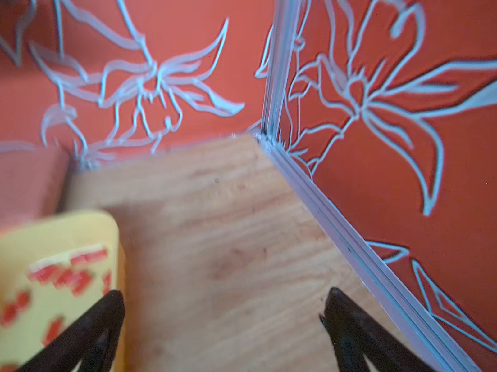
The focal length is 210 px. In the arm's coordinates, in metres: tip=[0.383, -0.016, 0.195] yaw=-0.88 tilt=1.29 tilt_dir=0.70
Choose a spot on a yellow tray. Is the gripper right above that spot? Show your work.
Yellow tray: pixel (17, 340)
Spot straight below the gripper: (231, 371)
Offset right in the image ~ -0.241 m
Offset up in the image ~ 0.022 m
Image right, in the arm's axes = (cos(yaw), sin(yaw)) = (cos(-0.88), sin(-0.88)) = (0.637, -0.771)
Image up, in the arm's axes = (-sin(yaw), cos(yaw)) = (0.771, 0.637)
Move = offset right * image right + offset up * image up = -0.241 * (0.637, -0.771) + 0.022 * (0.771, 0.637) = (-0.137, 0.200) m
New position = tip + move = (0.383, -0.016) + (-0.137, 0.200) = (0.246, 0.184) m
Length of the move = sqrt((-0.137)**2 + 0.200**2) = 0.242 m
Lined up (within 0.02 m)? 0.242 >= 0.02, so no
